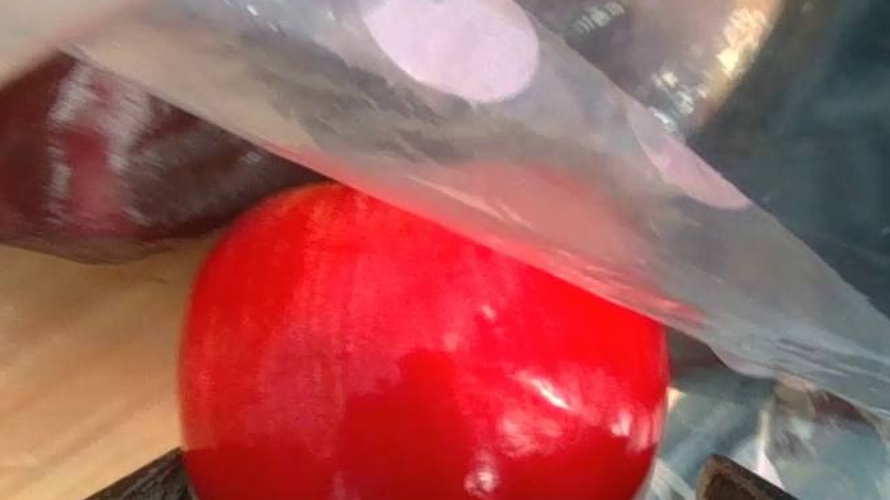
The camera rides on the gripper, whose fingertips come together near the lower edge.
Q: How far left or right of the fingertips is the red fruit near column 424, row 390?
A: left: 0.1 in
